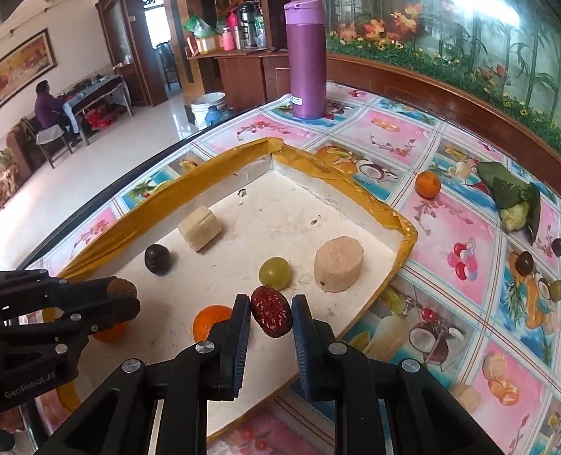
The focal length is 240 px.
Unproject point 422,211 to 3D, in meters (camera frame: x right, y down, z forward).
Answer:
(0.159, -0.019, 0.238)

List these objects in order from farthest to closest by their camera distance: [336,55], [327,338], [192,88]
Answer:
[192,88] > [336,55] > [327,338]

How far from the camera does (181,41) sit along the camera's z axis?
4.956ft

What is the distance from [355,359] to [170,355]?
14.7cm

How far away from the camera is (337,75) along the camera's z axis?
1.096 metres

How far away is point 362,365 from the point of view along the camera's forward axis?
0.067 metres

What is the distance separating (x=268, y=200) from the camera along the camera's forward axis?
0.251 metres

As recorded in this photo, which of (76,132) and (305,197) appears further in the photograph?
(76,132)

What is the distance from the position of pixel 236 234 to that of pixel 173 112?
123.39 inches

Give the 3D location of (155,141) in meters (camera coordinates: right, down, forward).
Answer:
(-1.253, -0.895, 2.127)

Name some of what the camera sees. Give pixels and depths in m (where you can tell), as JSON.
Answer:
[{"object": "seated person", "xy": [46, 107]}, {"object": "wrinkled red date", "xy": [270, 316], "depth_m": 0.114}]

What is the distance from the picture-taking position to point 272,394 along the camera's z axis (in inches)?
4.15

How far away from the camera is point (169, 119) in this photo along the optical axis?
2497 mm

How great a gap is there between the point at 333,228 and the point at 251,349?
12.9 cm

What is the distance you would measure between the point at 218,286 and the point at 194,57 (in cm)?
195.7

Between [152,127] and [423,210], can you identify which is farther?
[152,127]

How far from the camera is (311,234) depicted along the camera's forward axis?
22.1 centimetres

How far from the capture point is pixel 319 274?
0.176 m
